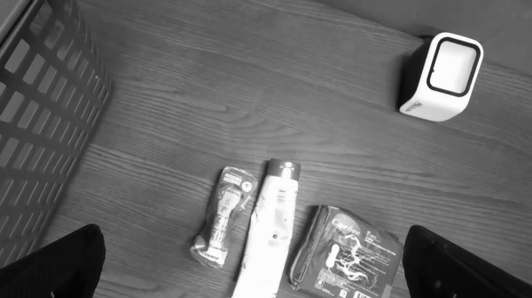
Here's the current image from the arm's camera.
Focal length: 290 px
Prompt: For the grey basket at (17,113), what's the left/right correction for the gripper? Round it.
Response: Left 20 cm.

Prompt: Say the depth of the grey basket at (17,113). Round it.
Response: 24 cm.

